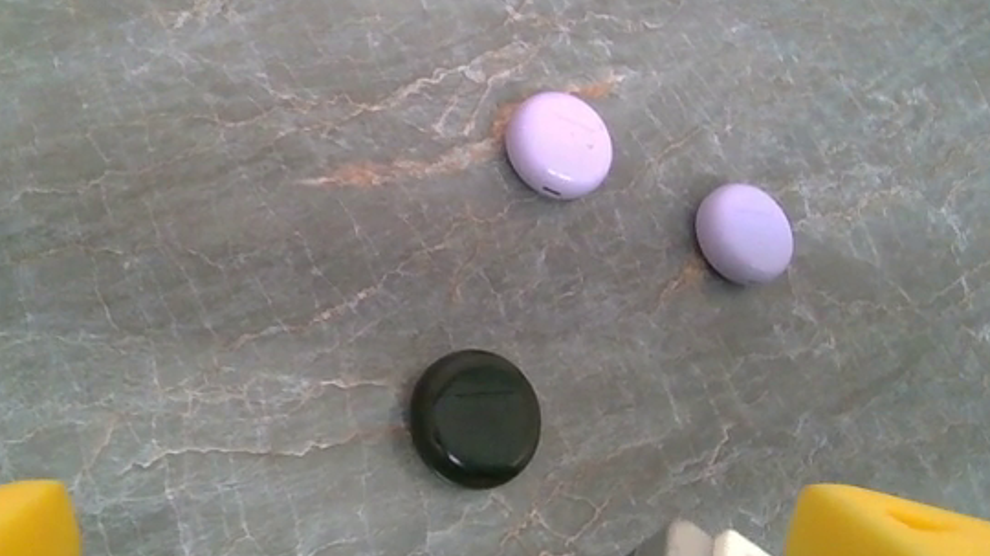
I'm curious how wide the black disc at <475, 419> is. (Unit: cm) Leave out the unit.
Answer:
4.8
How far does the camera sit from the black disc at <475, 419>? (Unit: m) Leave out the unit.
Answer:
0.252
